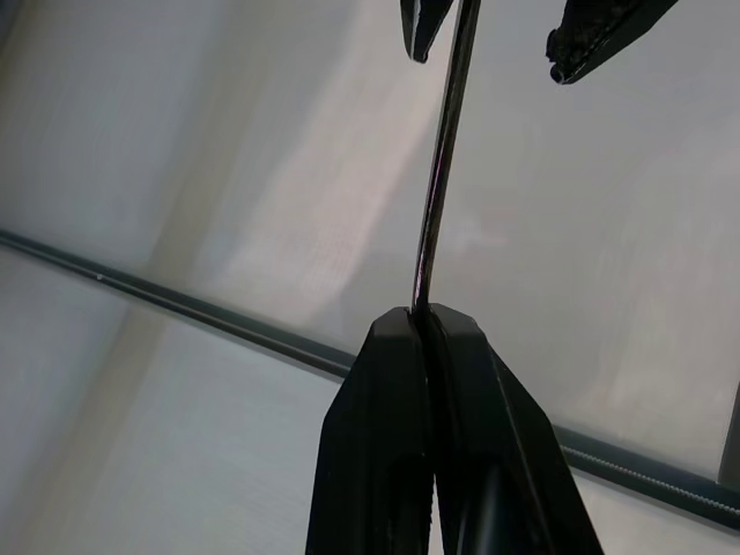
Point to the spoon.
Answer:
(445, 149)

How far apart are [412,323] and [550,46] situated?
64mm

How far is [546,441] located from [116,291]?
904mm

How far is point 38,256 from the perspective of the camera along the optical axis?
86.8cm

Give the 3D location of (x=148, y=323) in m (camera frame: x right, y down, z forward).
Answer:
(-0.396, 0.075, 0.800)

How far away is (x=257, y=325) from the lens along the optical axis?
0.751 metres

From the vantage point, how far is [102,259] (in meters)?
0.841

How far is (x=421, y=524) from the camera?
0.208 ft

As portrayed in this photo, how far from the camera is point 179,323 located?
2.571 feet

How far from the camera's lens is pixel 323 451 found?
0.210 ft

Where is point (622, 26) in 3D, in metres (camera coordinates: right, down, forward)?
(0.047, -0.049, 0.085)

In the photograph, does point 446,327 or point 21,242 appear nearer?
point 446,327

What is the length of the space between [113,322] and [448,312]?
2.893 feet

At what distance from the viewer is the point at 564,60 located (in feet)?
0.306

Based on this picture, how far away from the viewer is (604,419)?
2.054ft

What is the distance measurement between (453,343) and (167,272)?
0.821 m
